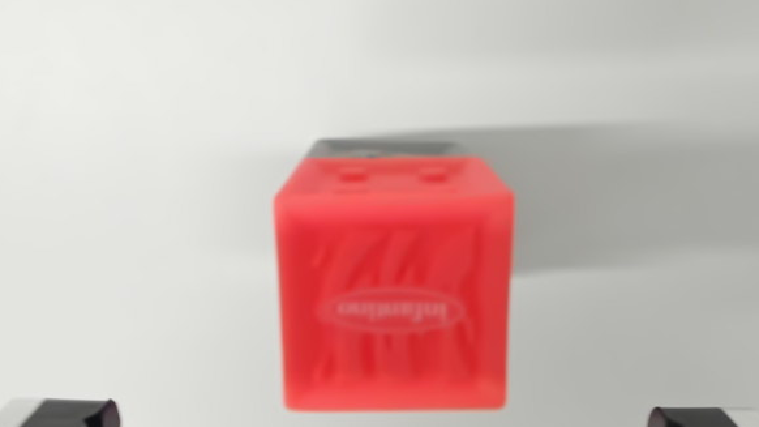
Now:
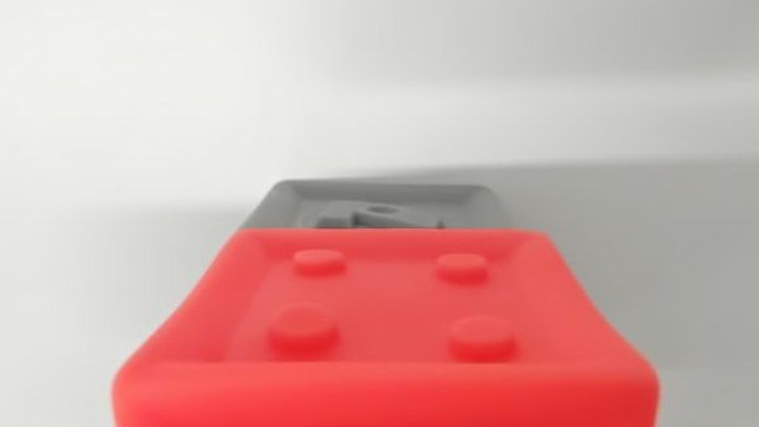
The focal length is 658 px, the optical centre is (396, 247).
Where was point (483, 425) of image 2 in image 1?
[435, 224]
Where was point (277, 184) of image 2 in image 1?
[317, 141]
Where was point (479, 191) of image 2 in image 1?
[451, 146]
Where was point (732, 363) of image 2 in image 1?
[626, 266]
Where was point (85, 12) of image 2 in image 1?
[195, 26]
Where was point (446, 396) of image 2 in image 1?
[419, 210]
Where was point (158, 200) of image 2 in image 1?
[238, 151]
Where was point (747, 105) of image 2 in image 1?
[629, 88]
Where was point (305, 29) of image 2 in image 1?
[338, 38]
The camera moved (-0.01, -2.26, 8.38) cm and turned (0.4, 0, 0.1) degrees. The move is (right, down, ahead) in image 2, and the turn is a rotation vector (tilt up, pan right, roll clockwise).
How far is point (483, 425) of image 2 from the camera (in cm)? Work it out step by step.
Match in image 1: (435, 224)
Lens distortion: small
Without the rotation = (435, 224) rotated by (-0.4, 0, -0.1) degrees = (435, 229)
Parallax in y = 229 - 425 = -196 px
Pixels from centre = 229 - 247 = -18 px
Depth = (focal length * move down - pixels from centre * move ahead) / parallax = (658 * (-2.26) - (-18) * 8.38) / (-196) = (-1487.08 - (-150.84)) / (-196) = -1336.24 / (-196) = 6.8 cm
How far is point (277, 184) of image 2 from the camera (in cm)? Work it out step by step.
Match in image 1: (317, 141)
Lens distortion: small
Without the rotation = (317, 141) rotated by (-0.4, 0, -0.1) degrees = (317, 146)
Parallax in x = 317 - 277 = 40 px
Pixels from centre = 317 - 396 = -79 px
Depth = (focal length * move right - pixels from centre * move ahead) / parallax = (658 * (-0.01) - (-79) * 8.38) / 40 = (-6.58 - (-662.02)) / 40 = 655.44 / 40 = 16.4 cm
